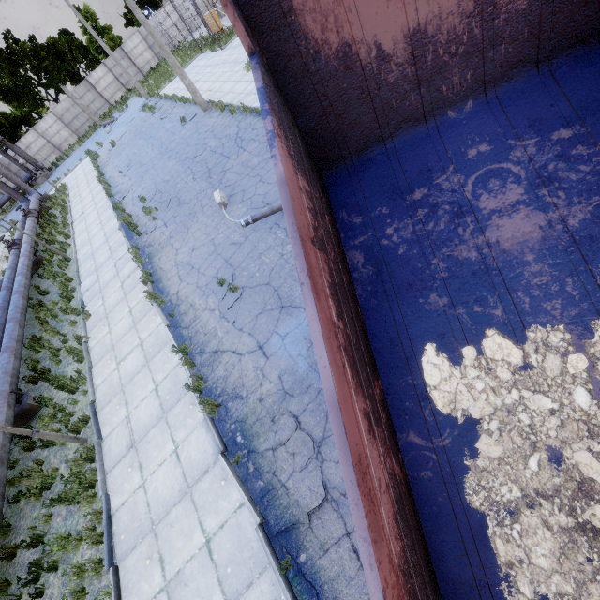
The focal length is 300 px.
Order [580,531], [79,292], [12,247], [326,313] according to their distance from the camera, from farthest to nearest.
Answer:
1. [12,247]
2. [79,292]
3. [580,531]
4. [326,313]

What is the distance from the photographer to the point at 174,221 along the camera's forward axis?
1274cm

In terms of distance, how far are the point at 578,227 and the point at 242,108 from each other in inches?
654

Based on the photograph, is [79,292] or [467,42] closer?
[467,42]

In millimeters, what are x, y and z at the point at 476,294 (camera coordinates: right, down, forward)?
(1546, -45, 2625)

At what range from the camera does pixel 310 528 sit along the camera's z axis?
469cm

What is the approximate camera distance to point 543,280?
2.45m

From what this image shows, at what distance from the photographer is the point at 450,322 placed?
2668mm

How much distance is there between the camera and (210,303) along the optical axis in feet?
28.7

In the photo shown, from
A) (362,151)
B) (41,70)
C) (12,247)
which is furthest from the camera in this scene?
(41,70)

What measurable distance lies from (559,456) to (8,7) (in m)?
115

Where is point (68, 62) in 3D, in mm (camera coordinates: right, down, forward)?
(-30451, -31316, 39531)

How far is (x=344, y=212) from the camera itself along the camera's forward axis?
331cm

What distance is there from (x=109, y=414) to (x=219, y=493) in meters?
4.66

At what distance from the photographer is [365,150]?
327cm

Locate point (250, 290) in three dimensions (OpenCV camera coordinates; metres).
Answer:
(-1.35, -0.27, 8.22)

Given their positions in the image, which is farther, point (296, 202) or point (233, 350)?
point (233, 350)

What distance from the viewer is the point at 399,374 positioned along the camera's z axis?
2762 millimetres

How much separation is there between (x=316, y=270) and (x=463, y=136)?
7.37ft

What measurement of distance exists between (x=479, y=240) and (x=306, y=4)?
2418 millimetres

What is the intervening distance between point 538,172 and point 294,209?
2255 millimetres

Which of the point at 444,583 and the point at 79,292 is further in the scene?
the point at 79,292

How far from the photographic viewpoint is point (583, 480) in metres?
2.10
